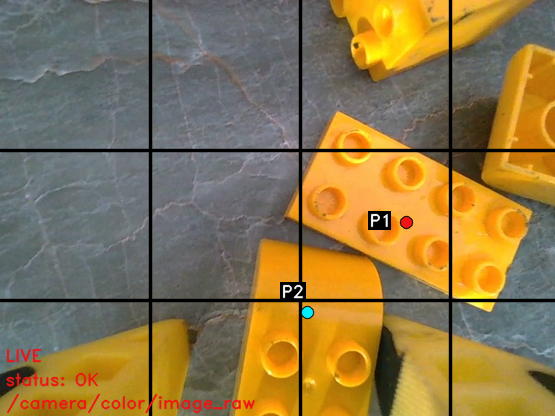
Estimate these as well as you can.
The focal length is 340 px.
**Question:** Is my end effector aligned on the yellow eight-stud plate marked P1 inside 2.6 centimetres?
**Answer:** Nope.

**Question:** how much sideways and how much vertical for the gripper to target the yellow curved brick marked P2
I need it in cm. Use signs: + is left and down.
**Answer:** [-0.7, -1.6]

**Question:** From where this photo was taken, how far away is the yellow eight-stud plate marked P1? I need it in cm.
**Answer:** 9.2

